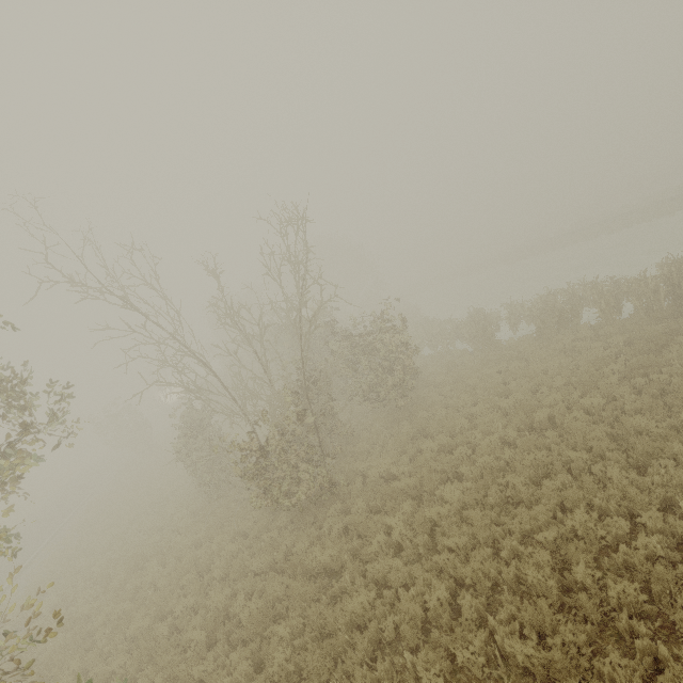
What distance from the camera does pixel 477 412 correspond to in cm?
1232

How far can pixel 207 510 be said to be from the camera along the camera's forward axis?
14.5 m

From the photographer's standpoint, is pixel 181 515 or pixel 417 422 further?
pixel 181 515

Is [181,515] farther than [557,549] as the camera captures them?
Yes

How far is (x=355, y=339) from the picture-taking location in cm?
1537

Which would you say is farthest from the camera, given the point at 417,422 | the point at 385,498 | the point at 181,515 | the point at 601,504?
the point at 181,515

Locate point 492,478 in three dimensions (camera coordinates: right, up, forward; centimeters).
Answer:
(400, -363, 904)

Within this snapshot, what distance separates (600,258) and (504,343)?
18.6 m

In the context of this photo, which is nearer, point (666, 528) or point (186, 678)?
point (666, 528)

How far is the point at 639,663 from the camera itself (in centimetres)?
476

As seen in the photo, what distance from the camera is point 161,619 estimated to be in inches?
402

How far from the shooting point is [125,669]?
8781 mm

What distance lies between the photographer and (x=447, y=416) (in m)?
13.5

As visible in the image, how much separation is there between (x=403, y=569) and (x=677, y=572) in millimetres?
4776

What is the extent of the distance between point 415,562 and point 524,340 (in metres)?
12.2

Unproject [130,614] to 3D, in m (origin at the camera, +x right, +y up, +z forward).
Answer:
(-6.62, -8.56, 10.72)

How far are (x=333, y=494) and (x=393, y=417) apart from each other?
5162 mm

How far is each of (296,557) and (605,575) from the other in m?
6.97

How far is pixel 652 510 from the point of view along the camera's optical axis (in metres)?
6.81

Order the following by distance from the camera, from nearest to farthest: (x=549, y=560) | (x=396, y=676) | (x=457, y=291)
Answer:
(x=396, y=676), (x=549, y=560), (x=457, y=291)

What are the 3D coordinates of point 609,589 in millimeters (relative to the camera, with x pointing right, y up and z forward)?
(4359, -4030, 5547)

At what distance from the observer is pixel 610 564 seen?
6.22m

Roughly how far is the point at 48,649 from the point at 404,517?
37.8ft
